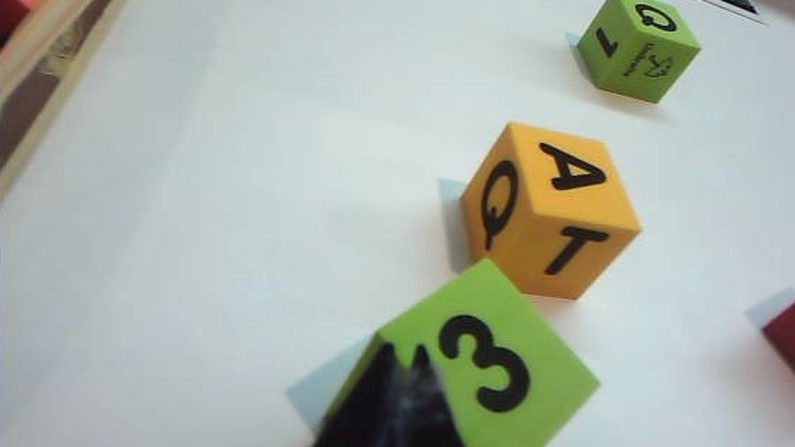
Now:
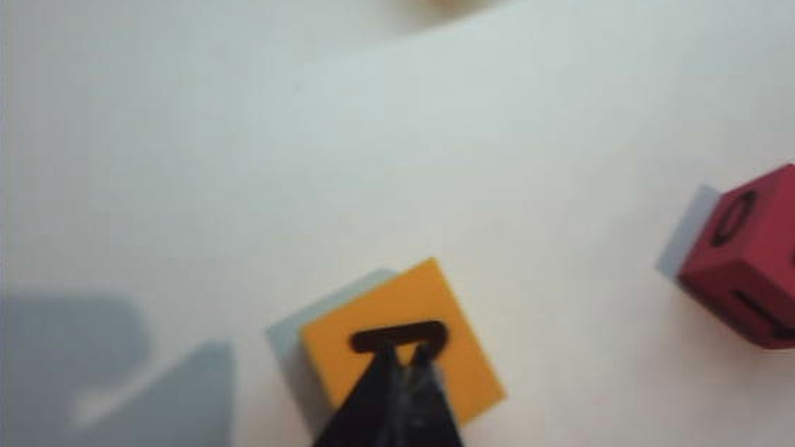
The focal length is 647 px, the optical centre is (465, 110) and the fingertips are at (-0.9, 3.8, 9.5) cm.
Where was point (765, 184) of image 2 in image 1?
out of view
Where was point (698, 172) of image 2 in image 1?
[786, 275]
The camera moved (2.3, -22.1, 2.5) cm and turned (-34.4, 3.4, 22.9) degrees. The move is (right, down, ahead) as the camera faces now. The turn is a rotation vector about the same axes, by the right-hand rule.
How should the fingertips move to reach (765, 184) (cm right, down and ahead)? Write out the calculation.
Same point in image 1: out of view, so can't triangulate
Depth ≈ 27.3 cm
Right of the camera = (x − centre x) × depth ÷ focal length = (765 − 465) × 27.3 ÷ 647 = 12.7 cm
Down from the camera = (y − centre y) × depth ÷ focal length = (184 − 110) × 27.3 ÷ 647 = 3.1 cm
From the fingertips = (right, down, depth) − fingertips = (12.7, 3.1, 27.3) − (-0.9, 3.8, 9.5) = (13.6, -0.7, 17.8) cm
Would closing now pinch that exact spot? no
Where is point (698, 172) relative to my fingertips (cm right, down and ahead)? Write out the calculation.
Same point in image 1: (786, 275)
Lens distortion: small
Without the rotation = (786, 275) rotated by (34.4, -3.4, -22.9) degrees = (725, -260)
Shift in y = -260 − 172 = -432 px
Pixels from centre = -260 − 110 = -370 px
Depth = (focal length × move down − pixels from centre × move ahead) ÷ shift = (647 × (-22.1) − (-370) × 2.5) ÷ (-432) = (-14298.7 − (-925)) ÷ (-432) = -13373.7 ÷ (-432) = 31.0 cm
Right of the camera = (x − centre x) × depth ÷ focal length = (698 − 465) × 31.0 ÷ 647 = 11.2 cm
Down from the camera = (y − centre y) × depth ÷ focal length = (172 − 110) × 31.0 ÷ 647 = 3.0 cm
From the fingertips = (right, down, depth) − fingertips = (11.2, 3.0, 31.0) − (-0.9, 3.8, 9.5) = (12.1, -0.8, 21.5) cm
Would closing now pinch that exact spot? no
